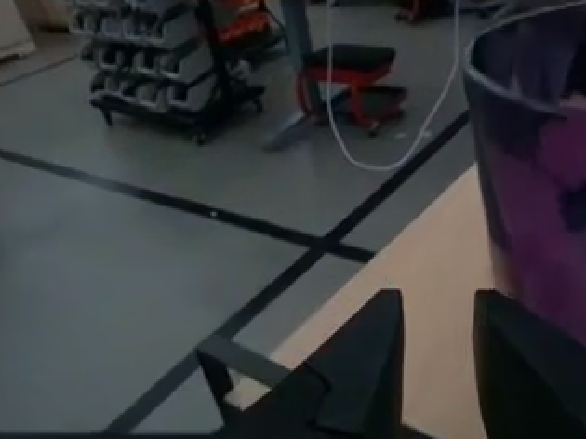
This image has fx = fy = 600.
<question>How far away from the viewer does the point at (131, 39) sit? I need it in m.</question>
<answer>~2.90 m</answer>
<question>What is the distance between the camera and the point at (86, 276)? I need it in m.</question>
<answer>~2.19 m</answer>
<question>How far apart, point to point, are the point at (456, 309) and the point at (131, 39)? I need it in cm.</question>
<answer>~287 cm</answer>
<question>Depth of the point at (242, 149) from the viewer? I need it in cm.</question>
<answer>~281 cm</answer>
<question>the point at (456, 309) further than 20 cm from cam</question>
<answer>yes</answer>
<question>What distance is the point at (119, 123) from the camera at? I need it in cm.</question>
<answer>~335 cm</answer>
